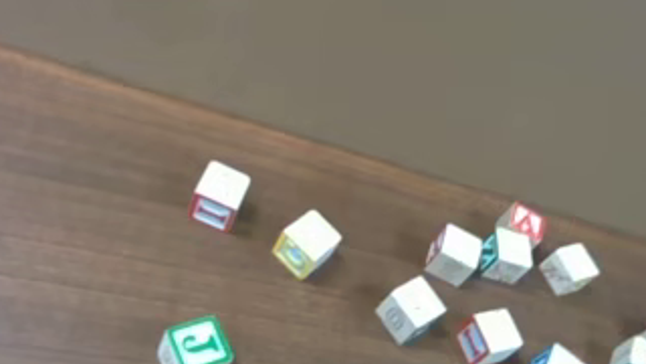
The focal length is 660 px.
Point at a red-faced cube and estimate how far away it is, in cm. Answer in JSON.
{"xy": [223, 185], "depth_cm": 43.5}
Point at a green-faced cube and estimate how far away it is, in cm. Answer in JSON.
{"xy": [194, 354], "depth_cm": 35.9}
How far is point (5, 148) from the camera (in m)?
0.420
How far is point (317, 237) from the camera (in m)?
0.442
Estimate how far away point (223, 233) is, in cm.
44.8
